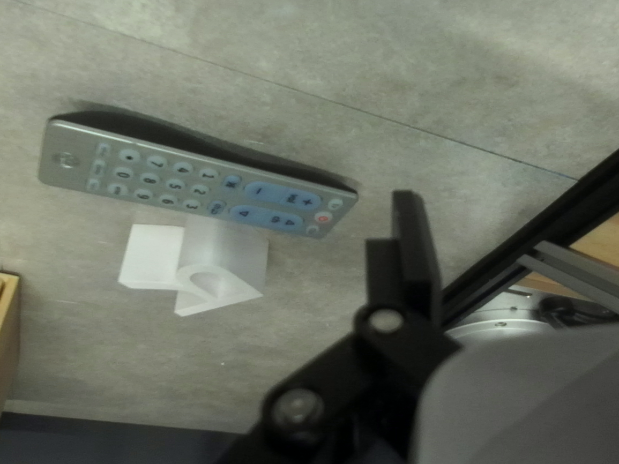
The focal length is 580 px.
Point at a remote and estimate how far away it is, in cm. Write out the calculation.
Pixel: (120, 156)
Edge pixels: (43, 140), (354, 202)
Size in pixels = sqrt((354 - 43)**2 + (202 - 140)**2) = 317 px
Real size ~ 14.9 cm
Distance = focal length * real size / size in pixels = 580 * 14.9 / 317 = 27.3 cm
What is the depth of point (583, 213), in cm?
33.1
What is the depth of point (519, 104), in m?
0.280
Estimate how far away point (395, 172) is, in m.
0.321
